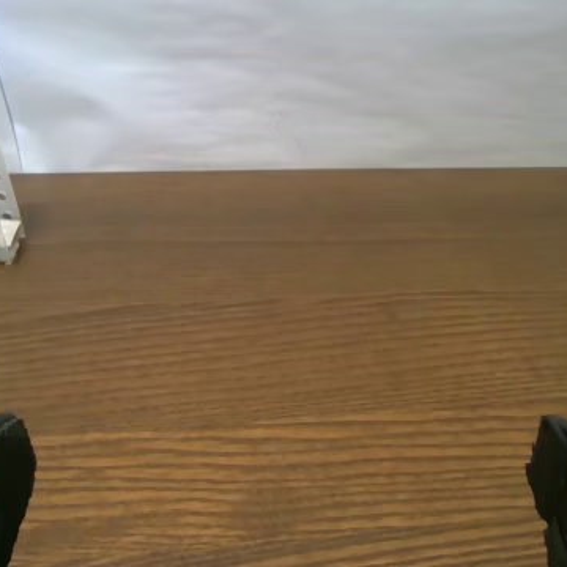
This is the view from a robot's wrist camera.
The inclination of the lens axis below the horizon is 35°.
